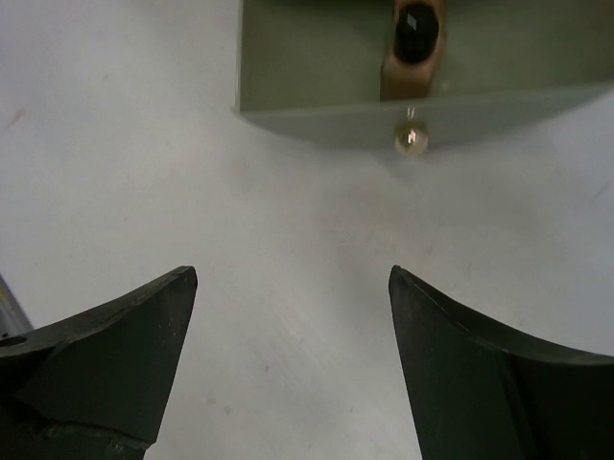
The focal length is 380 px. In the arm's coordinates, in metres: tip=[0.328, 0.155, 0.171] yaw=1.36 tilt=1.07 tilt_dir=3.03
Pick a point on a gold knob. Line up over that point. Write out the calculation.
Gold knob: at (413, 134)
Spot straight below the gripper: (333, 290)
Offset right in the image ~ 0.058 m
Offset up in the image ~ 0.095 m
Image right, in the arm's axes = (cos(yaw), sin(yaw)) = (cos(1.36), sin(1.36)) = (0.209, 0.978)
Image up, in the arm's axes = (-sin(yaw), cos(yaw)) = (-0.978, 0.209)
Move = offset right * image right + offset up * image up = 0.058 * (0.209, 0.978) + 0.095 * (-0.978, 0.209) = (-0.081, 0.077) m
New position = tip + move = (0.328, 0.155) + (-0.081, 0.077) = (0.247, 0.232) m
Distance to move = sqrt((-0.081)**2 + 0.077**2) = 0.112 m
Lined up before moving (within 0.02 m)? 0.112 >= 0.02, so no
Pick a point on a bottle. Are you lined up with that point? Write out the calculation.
Bottle: at (410, 66)
Spot straight below the gripper: (333, 290)
Offset right in the image ~ 0.056 m
Offset up in the image ~ 0.127 m
Image right, in the arm's axes = (cos(yaw), sin(yaw)) = (cos(1.36), sin(1.36)) = (0.209, 0.978)
Image up, in the arm's axes = (-sin(yaw), cos(yaw)) = (-0.978, 0.209)
Move = offset right * image right + offset up * image up = 0.056 * (0.209, 0.978) + 0.127 * (-0.978, 0.209) = (-0.113, 0.081) m
New position = tip + move = (0.328, 0.155) + (-0.113, 0.081) = (0.215, 0.236) m
Distance to move = sqrt((-0.113)**2 + 0.081**2) = 0.139 m
Lined up (within 0.02 m)? 0.139 >= 0.02, so no
